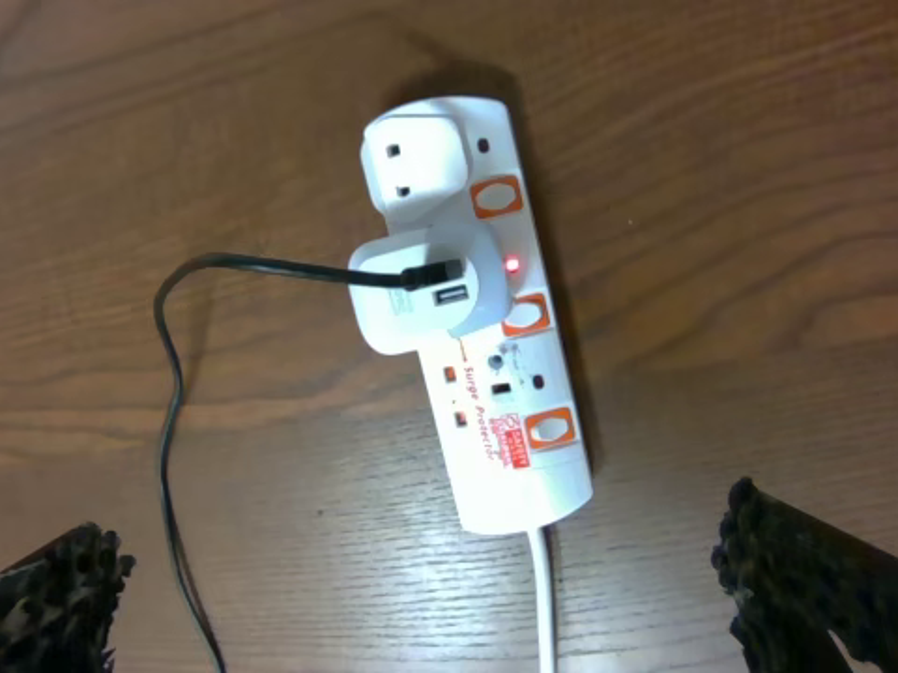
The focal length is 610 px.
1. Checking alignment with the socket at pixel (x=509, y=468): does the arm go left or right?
right
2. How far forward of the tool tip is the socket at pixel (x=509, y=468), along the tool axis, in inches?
6.4
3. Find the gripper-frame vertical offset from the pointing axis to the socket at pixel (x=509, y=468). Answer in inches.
4.2 down
